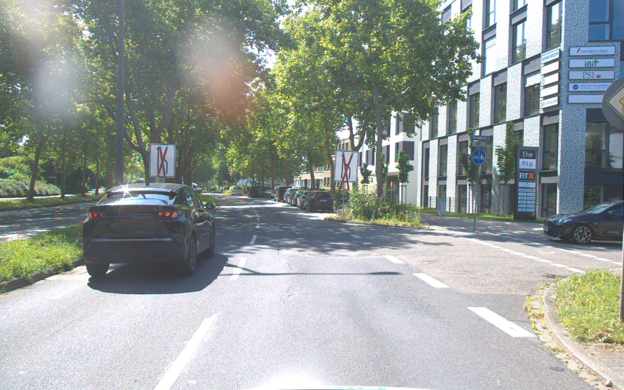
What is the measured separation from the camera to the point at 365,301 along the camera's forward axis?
7.36 metres

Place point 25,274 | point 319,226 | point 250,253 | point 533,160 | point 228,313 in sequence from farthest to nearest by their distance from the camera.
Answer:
point 533,160 → point 319,226 → point 250,253 → point 25,274 → point 228,313

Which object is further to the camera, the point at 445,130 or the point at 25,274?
the point at 445,130

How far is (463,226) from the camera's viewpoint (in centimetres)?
2311

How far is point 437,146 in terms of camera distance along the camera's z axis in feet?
163

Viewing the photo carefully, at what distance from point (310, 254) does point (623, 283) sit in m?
6.84

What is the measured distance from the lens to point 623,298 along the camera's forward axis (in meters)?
7.56

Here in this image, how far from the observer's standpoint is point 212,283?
8617mm

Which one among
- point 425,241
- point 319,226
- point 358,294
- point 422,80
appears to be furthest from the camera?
point 422,80

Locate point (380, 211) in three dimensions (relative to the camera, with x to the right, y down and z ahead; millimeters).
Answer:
(3144, 926, 26001)

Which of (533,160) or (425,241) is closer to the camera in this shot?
(425,241)

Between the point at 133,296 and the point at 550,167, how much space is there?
30.8 metres

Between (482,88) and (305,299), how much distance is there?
37473 mm

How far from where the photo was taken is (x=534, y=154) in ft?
92.7

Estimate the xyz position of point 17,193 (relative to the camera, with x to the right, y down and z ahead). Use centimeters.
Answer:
(-3369, 14, 5900)

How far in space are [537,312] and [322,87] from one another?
2925cm

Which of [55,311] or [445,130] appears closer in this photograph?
[55,311]

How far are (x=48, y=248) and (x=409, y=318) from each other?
8.30m

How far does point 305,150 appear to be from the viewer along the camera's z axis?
5596cm

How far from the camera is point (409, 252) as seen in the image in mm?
13616

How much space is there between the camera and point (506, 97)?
37668 millimetres

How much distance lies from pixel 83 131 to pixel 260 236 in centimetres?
4131

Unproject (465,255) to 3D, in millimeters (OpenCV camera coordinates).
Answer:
(3697, 1523, 13056)
